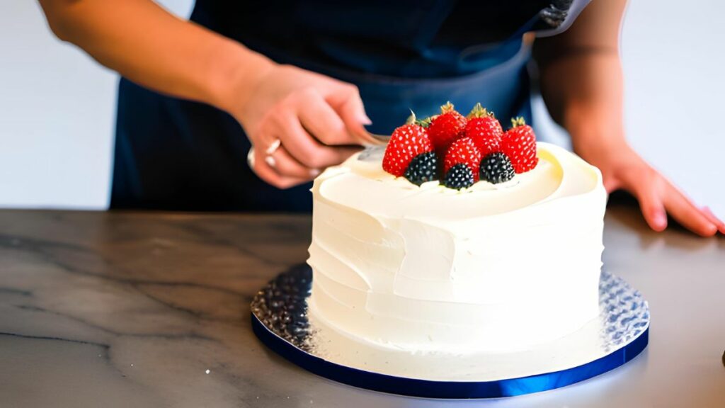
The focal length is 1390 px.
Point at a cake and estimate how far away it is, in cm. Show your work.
Location: (458, 241)
Edges: (310, 253), (602, 231)
Apparent size = sqrt((602 - 310)^2 + (253 - 231)^2) = 293 px
True size: about 18.4 cm
Depth = focal length * true size / apparent size = 1390 * 18.4 / 293 = 87.3 cm
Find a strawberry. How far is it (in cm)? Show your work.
Location: (405, 147)
Edges: (387, 171), (420, 126)
Apparent size = sqrt((420 - 387)^2 + (171 - 126)^2) = 56 px
True size: about 3.7 cm
Depth = focal length * true size / apparent size = 1390 * 3.7 / 56 = 91.8 cm
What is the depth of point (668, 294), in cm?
100.5
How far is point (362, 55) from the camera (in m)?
1.191
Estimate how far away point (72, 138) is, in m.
1.353
